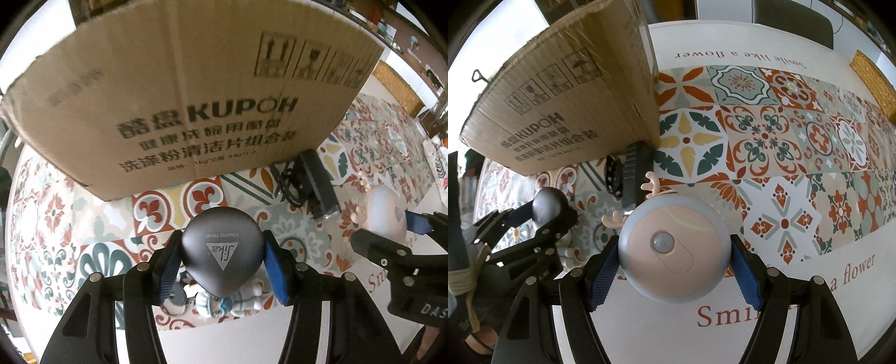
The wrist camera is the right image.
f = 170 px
Input: I'd like the distance from the camera to the antlered night light located at x=673, y=248.
Output: 8.9 cm.
Input: What distance separates the spot at x=653, y=148 from the camera?
Output: 17.5 cm.
Input: camera-to-spot at x=537, y=142 minus camera-to-spot at x=600, y=288?
Output: 5.7 cm.
Input: From where the camera stands, is the spot at x=608, y=118 or the spot at x=724, y=88 closer?
Output: The spot at x=608, y=118.
